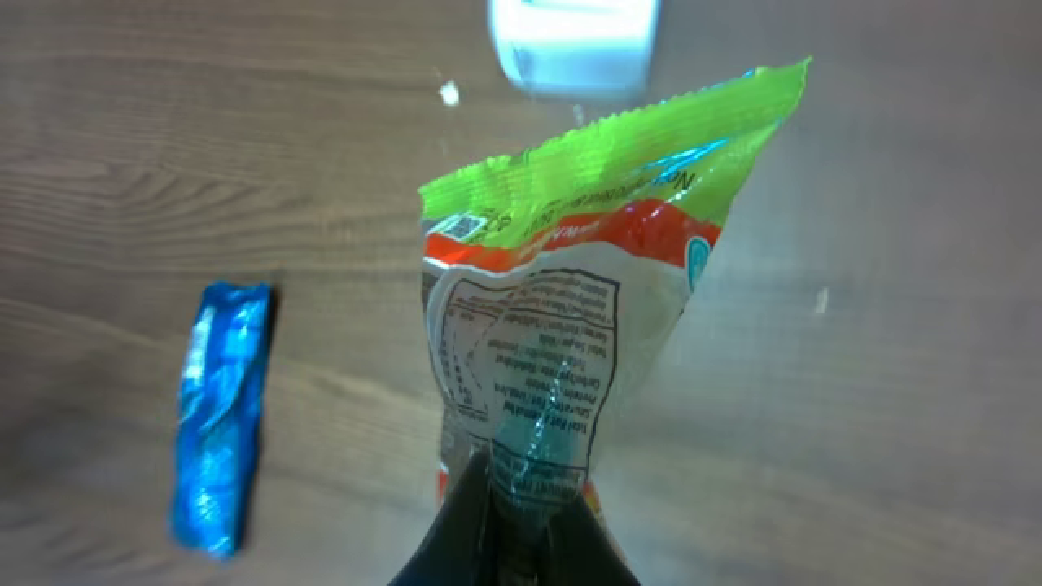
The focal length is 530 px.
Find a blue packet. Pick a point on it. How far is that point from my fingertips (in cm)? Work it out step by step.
Where the fingertips would meet: pixel (514, 484), depth ≈ 9.5 cm
Blue packet: pixel (225, 360), depth ≈ 35.6 cm
Forward = object depth − fingertip depth = 35.6 − 9.5 = 26.1 cm
Right of the fingertips ≈ -19.6 cm
Down from the fingertips ≈ 1.3 cm
Total distance = √(forward² + right² + down²) = √(26.1² + (-19.6)² + 1.3²) = 32.7 cm
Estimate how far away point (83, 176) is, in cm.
42.3
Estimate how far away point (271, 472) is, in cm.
37.6
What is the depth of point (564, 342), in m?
0.082
